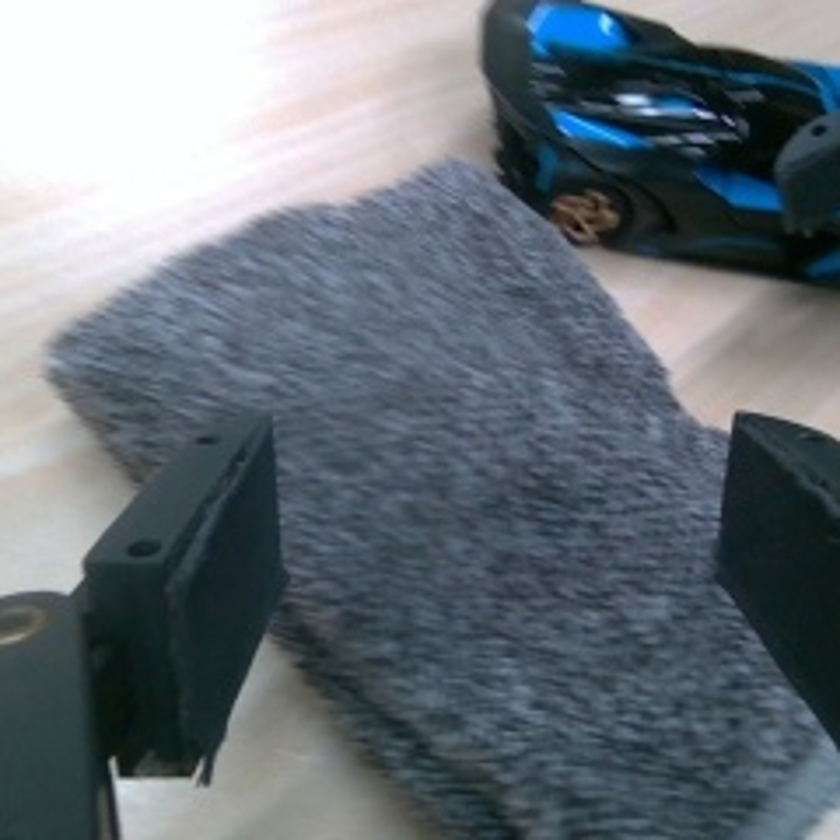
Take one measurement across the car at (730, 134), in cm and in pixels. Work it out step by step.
Real span ≈ 5.6 cm
Edge pixels: (707, 260), (745, 53)
Span in the image = √((745 − 707)² + (260 − 53)²) = 210 px
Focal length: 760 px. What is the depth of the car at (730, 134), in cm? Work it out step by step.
Depth = focal length × real span / span in the image = 760 × 5.6 / 210 = 20.3 cm
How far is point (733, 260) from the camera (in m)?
0.20
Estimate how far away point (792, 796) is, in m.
0.11
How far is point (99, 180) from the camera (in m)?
0.18
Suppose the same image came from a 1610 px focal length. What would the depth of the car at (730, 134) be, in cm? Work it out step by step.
Depth = focal length × real span / span in the image = 1610 × 5.6 / 210 = 42.9 cm
